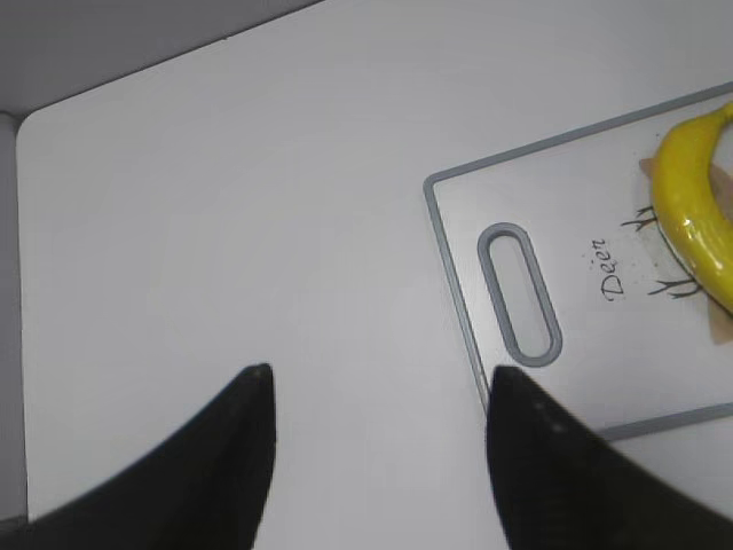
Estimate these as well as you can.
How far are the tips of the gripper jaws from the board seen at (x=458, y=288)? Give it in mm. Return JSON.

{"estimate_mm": 322}

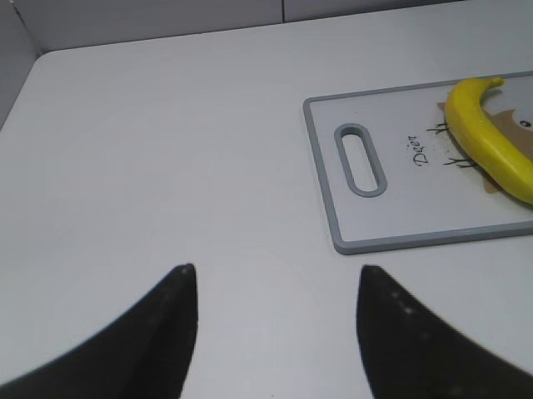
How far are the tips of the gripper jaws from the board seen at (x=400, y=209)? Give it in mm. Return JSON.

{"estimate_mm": 312}

